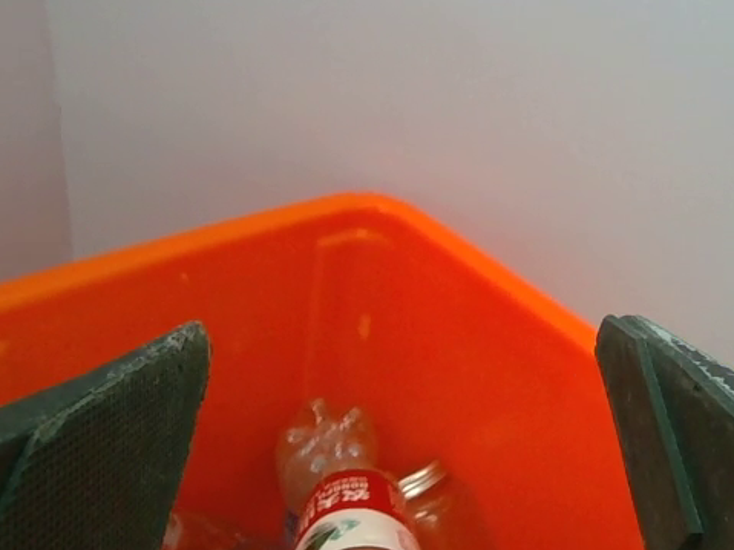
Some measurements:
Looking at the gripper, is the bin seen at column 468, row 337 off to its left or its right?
Right

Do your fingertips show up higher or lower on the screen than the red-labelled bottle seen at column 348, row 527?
Higher

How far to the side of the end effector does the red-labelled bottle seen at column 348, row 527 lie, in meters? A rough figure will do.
Left by 0.04 m

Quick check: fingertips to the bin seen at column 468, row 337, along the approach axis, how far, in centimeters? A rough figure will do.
13 cm

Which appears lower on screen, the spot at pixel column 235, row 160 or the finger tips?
The finger tips

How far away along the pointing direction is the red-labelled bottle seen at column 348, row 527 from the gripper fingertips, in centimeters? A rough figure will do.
1 cm

